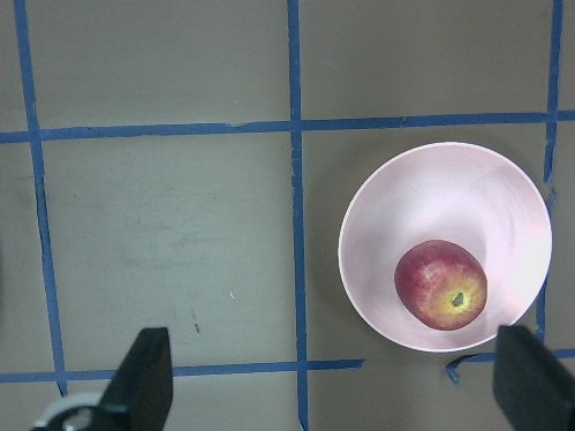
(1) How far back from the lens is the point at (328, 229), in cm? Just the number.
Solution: 51.6
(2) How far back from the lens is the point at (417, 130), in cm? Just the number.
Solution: 50.0
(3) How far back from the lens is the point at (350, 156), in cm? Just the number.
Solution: 50.3
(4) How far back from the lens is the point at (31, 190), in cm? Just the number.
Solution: 50.2
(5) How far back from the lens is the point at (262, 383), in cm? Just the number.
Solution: 54.2
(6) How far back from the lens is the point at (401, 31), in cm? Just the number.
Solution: 48.3
